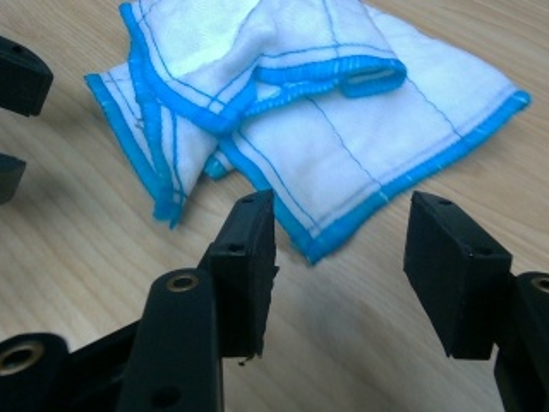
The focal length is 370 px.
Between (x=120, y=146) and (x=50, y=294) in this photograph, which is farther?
(x=120, y=146)

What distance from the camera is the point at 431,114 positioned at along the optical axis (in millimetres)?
165

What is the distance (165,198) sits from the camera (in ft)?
0.460

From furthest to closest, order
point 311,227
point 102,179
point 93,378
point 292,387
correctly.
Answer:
point 102,179, point 311,227, point 292,387, point 93,378

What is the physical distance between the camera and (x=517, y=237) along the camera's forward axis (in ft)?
0.460

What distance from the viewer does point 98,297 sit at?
0.132m

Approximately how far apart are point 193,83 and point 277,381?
0.115 meters

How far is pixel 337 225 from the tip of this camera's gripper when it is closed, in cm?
2.8

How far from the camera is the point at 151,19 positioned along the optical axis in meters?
0.178

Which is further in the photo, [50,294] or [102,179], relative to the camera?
[102,179]

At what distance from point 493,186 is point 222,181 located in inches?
4.57

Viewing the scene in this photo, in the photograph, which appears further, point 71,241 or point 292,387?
point 71,241

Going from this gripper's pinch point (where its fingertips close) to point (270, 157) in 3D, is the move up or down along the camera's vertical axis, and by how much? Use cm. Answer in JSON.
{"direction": "up", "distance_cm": 2.6}

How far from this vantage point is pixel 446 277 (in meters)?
0.076

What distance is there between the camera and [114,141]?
171 mm

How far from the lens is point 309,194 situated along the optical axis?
14.3cm

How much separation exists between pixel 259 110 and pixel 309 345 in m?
0.091

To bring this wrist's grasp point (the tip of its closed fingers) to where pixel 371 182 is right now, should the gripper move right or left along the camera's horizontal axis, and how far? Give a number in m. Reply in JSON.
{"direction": "right", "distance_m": 0.022}

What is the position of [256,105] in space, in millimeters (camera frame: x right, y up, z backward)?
(-7, 40, -151)

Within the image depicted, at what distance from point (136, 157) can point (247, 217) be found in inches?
3.61

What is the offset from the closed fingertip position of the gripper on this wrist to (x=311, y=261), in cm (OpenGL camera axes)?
(-0.4, -1.4, -2.4)

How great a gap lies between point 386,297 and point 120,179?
4.57 inches

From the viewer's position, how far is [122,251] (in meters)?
0.142

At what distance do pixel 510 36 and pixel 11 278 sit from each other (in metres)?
0.277

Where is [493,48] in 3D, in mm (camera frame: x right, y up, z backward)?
(127, 92, -206)

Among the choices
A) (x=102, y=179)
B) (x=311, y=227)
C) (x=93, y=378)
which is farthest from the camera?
(x=102, y=179)

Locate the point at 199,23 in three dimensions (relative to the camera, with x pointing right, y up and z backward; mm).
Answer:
(-33, 82, -170)
